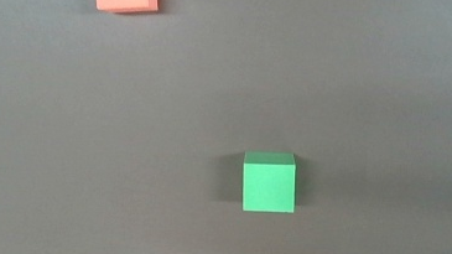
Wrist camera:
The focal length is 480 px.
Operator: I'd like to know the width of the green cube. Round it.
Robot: 6 cm
